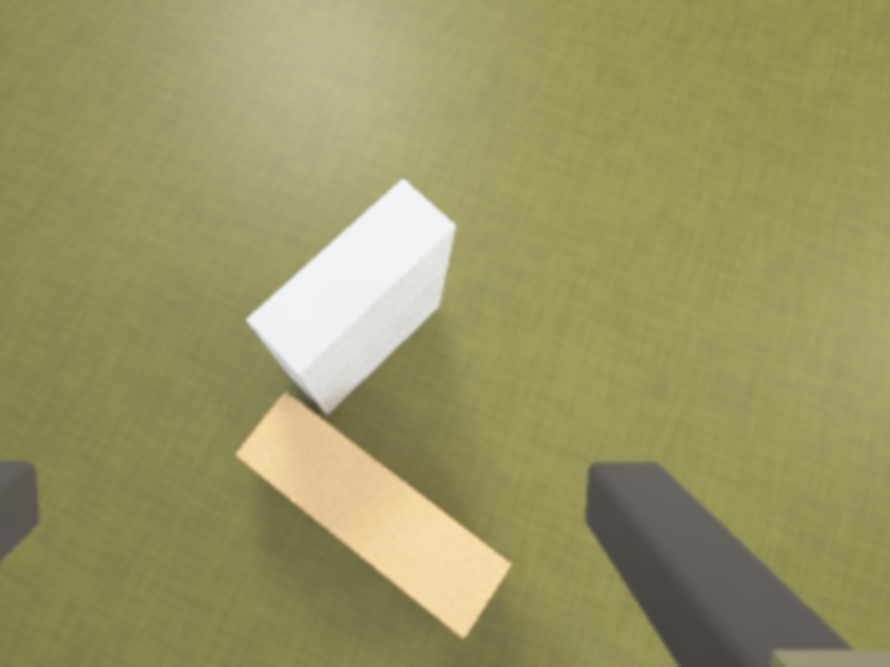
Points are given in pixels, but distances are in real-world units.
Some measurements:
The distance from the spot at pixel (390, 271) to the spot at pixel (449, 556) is 179 mm.
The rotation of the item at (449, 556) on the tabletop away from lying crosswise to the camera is 35°.
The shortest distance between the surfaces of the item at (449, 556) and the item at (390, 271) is 7 mm.
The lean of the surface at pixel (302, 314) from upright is 90°.
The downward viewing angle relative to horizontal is 75°.
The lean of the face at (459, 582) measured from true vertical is 90°.
